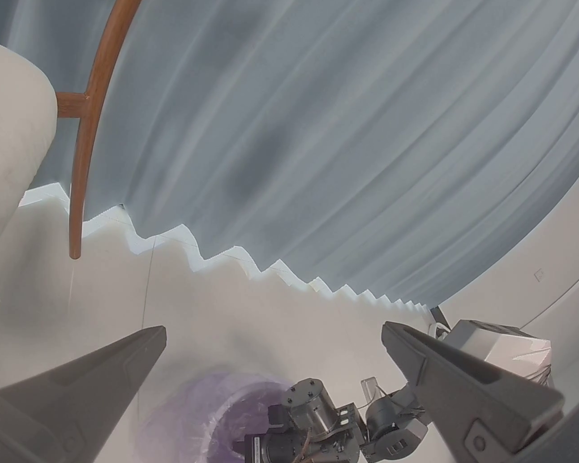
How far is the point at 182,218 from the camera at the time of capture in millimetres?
619

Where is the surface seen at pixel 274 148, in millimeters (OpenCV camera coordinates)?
(-32, -180, 485)

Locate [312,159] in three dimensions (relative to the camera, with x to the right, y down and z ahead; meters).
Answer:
(0.061, -0.183, 0.577)

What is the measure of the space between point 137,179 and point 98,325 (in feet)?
1.13

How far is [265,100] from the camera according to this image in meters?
0.44

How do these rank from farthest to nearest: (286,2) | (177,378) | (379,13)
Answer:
1. (177,378)
2. (379,13)
3. (286,2)

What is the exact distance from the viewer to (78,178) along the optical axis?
273mm

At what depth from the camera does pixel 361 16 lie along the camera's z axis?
335 mm

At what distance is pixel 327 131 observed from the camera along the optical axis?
440 mm

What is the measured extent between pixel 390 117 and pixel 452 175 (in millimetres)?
353

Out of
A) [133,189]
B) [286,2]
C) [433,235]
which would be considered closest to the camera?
[286,2]

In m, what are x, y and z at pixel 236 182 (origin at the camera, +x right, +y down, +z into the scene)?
(-0.130, -0.121, 0.551)

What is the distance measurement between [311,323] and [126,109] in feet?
2.78

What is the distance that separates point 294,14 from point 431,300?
203.2 cm

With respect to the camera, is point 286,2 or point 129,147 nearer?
point 286,2

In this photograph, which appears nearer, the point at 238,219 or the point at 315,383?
the point at 315,383

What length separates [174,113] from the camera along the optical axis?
15.36 inches

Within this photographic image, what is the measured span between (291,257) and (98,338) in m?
0.66

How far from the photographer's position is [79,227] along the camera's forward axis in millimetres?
346

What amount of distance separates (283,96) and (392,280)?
1.05 m

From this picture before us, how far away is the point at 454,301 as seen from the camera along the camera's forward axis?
182.0 centimetres

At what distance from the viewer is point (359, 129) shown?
55.4 cm

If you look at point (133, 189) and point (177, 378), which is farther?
point (133, 189)
